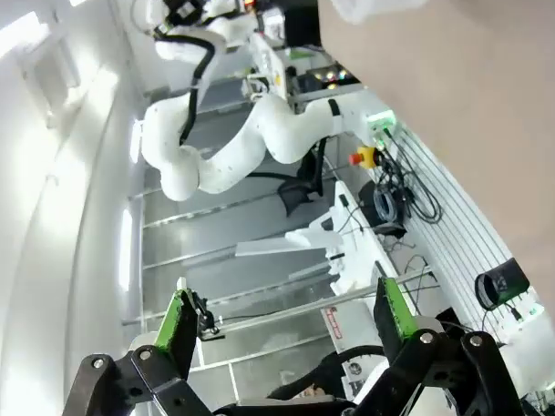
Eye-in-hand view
> What's the 3D distance the spot at pixel 407,321 to the spot at pixel 310,330? Use millimeters.
Around 2491 millimetres
> the camera and the spot at pixel 240,348 less than 3800 millimetres apart? (yes/no)
Yes
> closest to cam between the spot at pixel 225,214 and the spot at pixel 455,55?
The spot at pixel 455,55
> Let me know the depth of the spot at pixel 438,342. Use millimeters.
Around 91 millimetres
